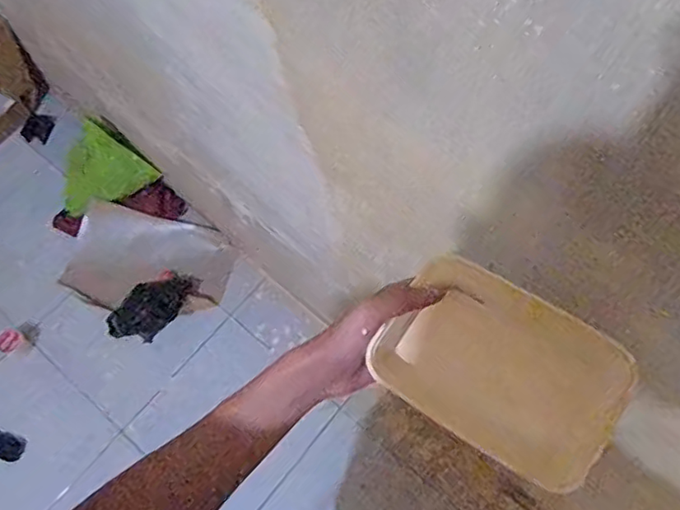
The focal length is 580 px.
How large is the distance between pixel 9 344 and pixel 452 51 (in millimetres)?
1545

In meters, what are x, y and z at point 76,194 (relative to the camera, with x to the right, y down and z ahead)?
(-0.754, -0.175, 1.674)

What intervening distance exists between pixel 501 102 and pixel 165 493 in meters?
0.400

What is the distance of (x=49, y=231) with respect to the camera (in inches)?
69.10

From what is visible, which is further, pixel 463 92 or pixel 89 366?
pixel 89 366

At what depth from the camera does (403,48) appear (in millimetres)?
495

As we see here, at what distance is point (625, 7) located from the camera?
32.5cm

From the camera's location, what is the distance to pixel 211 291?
1.696m

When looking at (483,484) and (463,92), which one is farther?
(483,484)

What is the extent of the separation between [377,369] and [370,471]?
1.082 metres

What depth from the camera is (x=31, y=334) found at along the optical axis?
1658mm

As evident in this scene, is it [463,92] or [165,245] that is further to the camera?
[165,245]

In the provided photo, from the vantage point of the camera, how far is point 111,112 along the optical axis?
160.6cm

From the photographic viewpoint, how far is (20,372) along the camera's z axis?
5.488 ft

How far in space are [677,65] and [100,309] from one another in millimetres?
1631

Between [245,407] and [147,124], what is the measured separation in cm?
135.4

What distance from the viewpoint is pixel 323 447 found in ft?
4.864

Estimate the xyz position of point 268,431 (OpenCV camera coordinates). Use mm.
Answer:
(-57, 141, 469)

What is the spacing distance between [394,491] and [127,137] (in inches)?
46.72

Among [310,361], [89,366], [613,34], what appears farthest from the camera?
[89,366]

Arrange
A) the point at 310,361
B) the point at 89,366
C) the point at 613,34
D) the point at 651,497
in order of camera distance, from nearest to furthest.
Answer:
the point at 613,34 < the point at 310,361 < the point at 651,497 < the point at 89,366

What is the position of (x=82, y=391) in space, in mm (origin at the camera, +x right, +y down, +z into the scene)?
(-722, 383, 1656)

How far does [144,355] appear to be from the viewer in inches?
64.90
